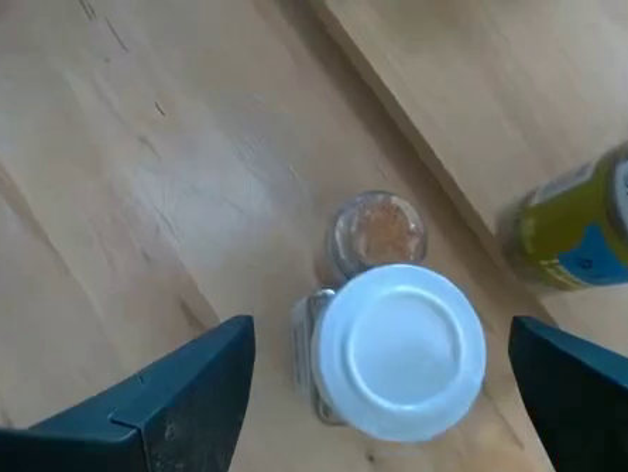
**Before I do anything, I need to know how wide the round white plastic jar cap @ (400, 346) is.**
4.4 centimeters

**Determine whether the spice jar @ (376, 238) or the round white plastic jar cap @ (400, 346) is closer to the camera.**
The round white plastic jar cap

